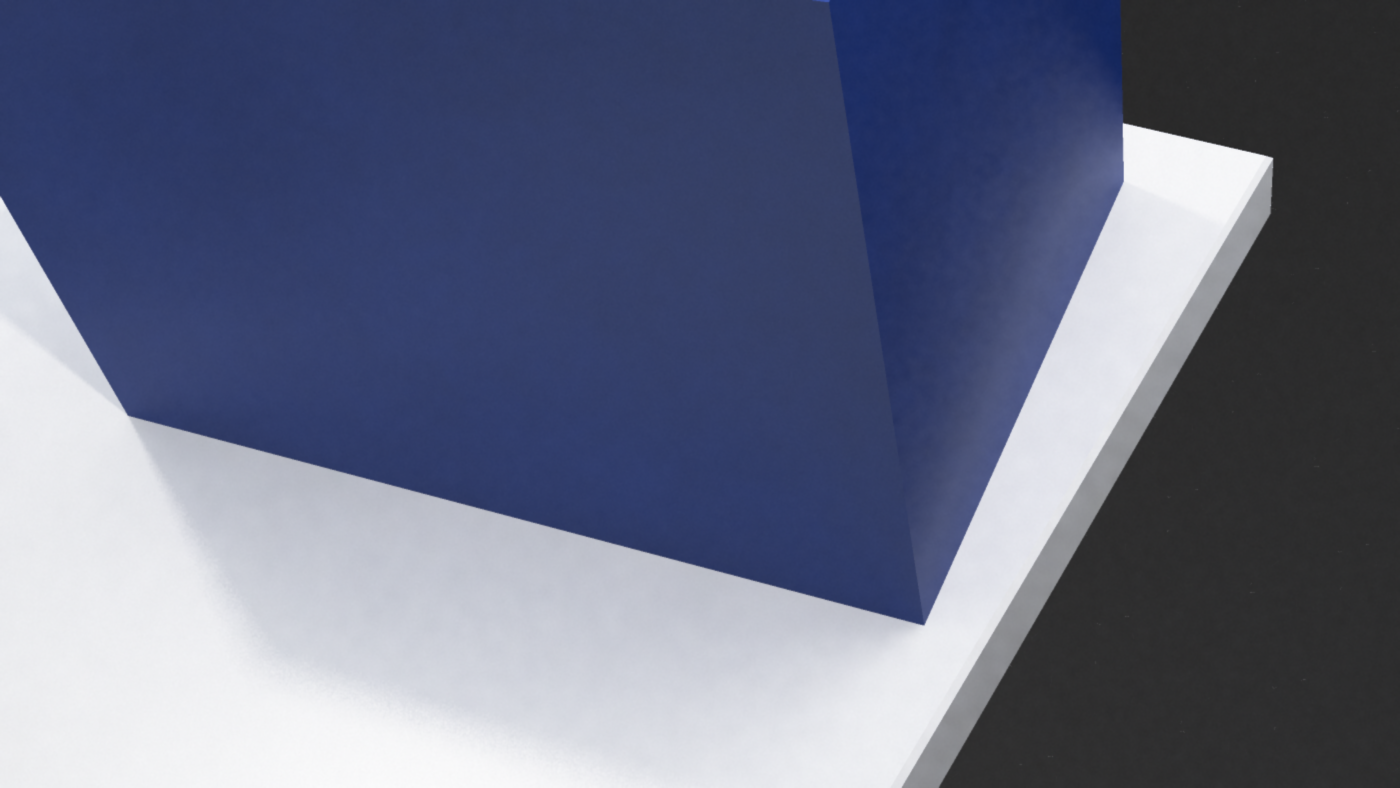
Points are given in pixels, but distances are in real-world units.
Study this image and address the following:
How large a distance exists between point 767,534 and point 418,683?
115mm

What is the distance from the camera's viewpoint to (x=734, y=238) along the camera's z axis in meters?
0.47

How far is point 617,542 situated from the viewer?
59.5 centimetres

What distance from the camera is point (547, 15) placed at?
43.7 centimetres

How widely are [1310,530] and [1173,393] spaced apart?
196 mm

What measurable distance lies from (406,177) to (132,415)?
0.22 meters

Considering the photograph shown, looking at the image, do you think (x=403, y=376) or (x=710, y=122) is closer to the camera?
(x=710, y=122)

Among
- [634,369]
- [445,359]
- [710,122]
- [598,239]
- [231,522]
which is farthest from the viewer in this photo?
[231,522]

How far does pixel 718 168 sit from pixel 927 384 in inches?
3.85

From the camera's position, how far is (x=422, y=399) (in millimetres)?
583

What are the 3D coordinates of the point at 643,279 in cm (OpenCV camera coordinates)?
(-1.5, -3.0, 49.3)

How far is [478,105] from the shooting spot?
1.543 ft

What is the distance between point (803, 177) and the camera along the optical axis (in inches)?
17.30

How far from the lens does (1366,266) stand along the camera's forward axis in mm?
1841

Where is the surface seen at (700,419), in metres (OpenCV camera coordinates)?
(0.000, 0.007, 0.528)

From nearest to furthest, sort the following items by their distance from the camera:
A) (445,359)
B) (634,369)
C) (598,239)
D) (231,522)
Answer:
(598,239) < (634,369) < (445,359) < (231,522)

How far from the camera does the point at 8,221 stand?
768mm

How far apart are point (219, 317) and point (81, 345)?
0.439ft

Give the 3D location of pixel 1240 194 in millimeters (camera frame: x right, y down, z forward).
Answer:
(185, -68, 654)

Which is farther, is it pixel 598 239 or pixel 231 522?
pixel 231 522

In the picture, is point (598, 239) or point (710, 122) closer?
point (710, 122)

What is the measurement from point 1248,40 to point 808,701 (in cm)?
172.6

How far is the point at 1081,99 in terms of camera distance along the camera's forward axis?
0.59 m
